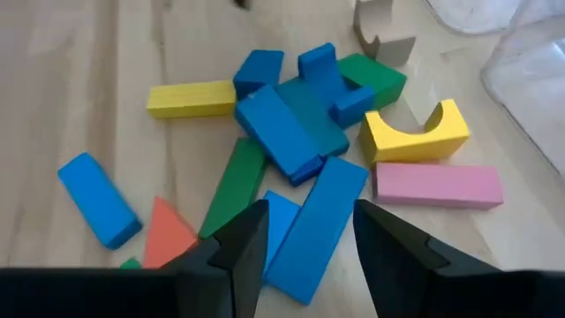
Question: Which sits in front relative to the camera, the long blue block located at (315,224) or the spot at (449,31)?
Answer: The long blue block located at (315,224)

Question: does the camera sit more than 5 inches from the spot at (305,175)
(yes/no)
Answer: Yes

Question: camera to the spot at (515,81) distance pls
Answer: 8.9 inches

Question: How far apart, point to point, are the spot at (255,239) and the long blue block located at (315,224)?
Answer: 4.2 inches

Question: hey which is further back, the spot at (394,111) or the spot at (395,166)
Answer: The spot at (394,111)

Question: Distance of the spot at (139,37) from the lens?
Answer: 11.3 inches

